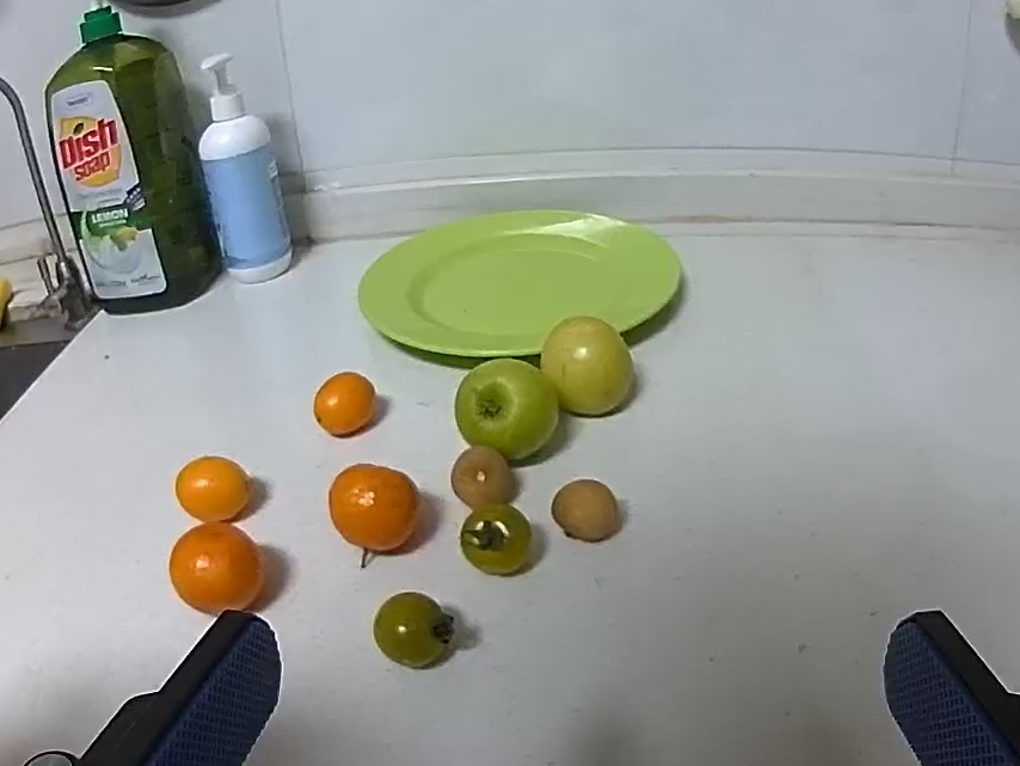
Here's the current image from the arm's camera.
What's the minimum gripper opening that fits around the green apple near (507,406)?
2.1in.
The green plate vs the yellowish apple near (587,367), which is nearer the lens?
The yellowish apple.
